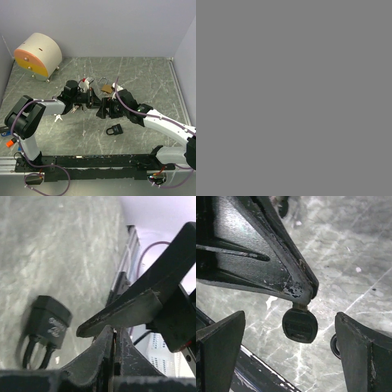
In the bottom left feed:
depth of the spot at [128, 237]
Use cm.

64.6

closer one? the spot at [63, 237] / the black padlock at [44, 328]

black padlock at [44, 328]

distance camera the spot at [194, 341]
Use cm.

18.4

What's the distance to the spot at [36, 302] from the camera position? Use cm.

27.9

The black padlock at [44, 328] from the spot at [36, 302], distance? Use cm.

3.3

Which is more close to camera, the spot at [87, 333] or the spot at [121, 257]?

spot at [87, 333]

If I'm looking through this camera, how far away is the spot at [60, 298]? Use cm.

33.9

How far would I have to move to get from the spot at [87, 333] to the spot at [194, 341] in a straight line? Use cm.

8.8

